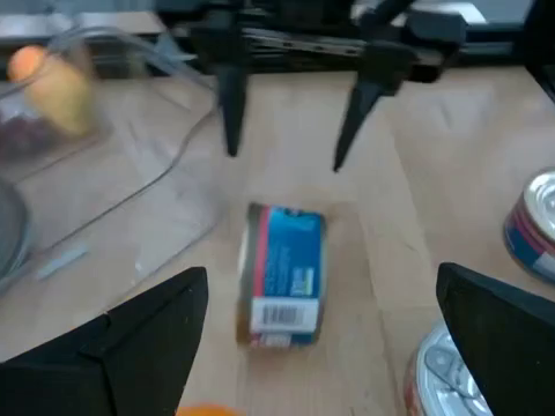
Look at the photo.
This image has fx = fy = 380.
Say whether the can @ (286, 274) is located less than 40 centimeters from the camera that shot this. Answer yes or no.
yes
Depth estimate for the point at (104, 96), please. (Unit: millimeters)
420 millimeters, roughly.
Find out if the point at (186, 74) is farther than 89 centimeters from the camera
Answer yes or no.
no
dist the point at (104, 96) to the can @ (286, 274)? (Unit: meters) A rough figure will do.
I get 0.34 meters.
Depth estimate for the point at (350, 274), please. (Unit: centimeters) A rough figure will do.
I'd estimate 27 centimeters.
